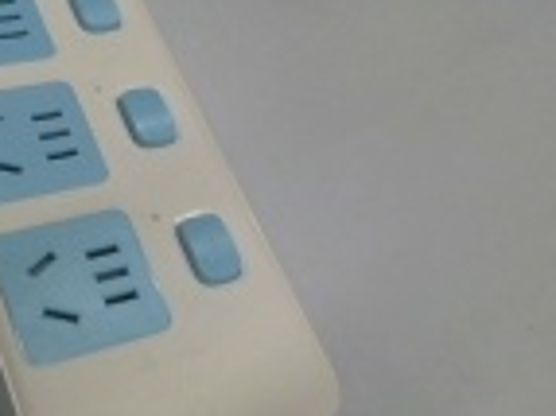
1. Depth of pixel (546,402) from the viewer? Answer in centimeters.
24.2 centimetres.
2. Pixel (546,402) and pixel (530,274): distance? Answer in centimeters.
4.3 centimetres.
3. I want to know how far pixel (52,235) is from the camera. Answer in centimeters.
19.4 centimetres.
4. Depth estimate for pixel (48,5), please. Answer in centimeters.
23.7 centimetres.
5. How far off is pixel (530,274) from whoever took this picture? Answer in centimeters.
26.8 centimetres.
